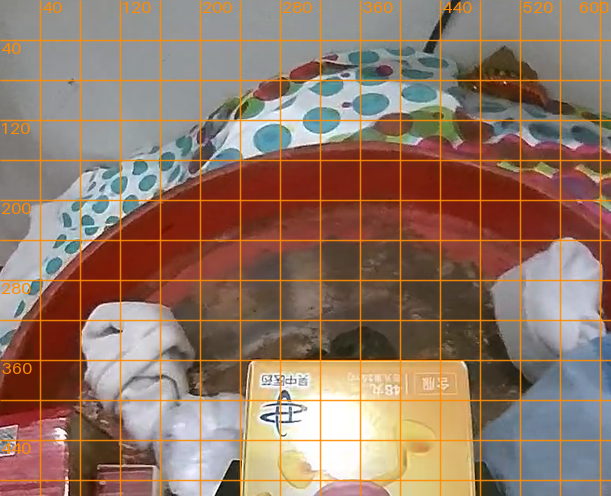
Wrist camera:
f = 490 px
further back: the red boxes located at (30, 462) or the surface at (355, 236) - the surface at (355, 236)
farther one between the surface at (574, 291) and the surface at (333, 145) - the surface at (333, 145)
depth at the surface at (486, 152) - 30.7 centimeters
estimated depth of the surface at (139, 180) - 56.4 centimeters
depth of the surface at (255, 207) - 28.4 centimeters
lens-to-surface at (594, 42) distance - 31.5 centimeters
